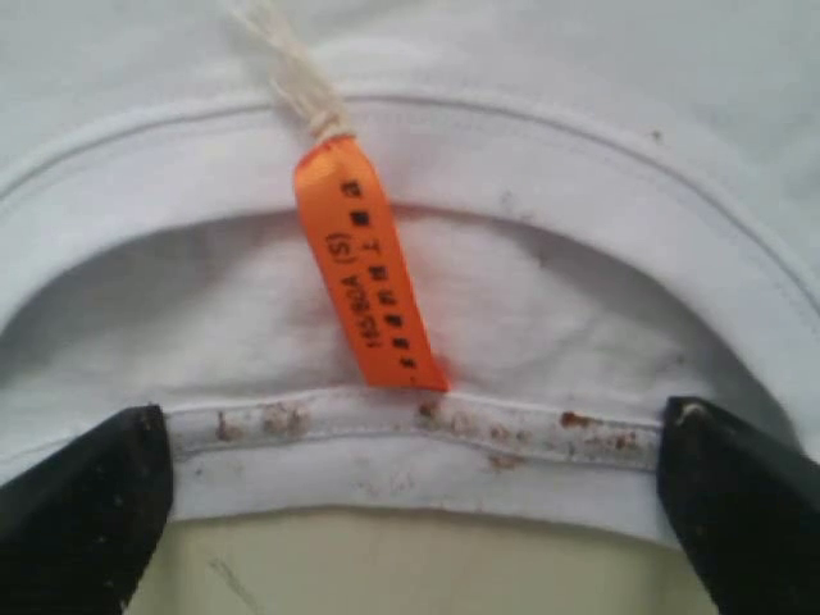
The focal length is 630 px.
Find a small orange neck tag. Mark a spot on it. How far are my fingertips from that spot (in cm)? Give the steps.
Where the fingertips would meet: at (416, 447), depth: about 12.0 cm
Small orange neck tag: at (346, 214), depth: about 10.2 cm
Forward = object depth - fingertip depth = 10.2 - 12.0 = -1.8 cm
Right of the fingertips: about -1.2 cm
Down from the fingertips: about -4.2 cm
Straight-line distance = sqrt(forward^2 + right^2 + down^2) = sqrt((-1.8)^2 + (-1.2)^2 + (-4.2)^2) = 4.7 cm
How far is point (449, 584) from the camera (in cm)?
13.5
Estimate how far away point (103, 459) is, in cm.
9.6
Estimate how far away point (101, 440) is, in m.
0.100
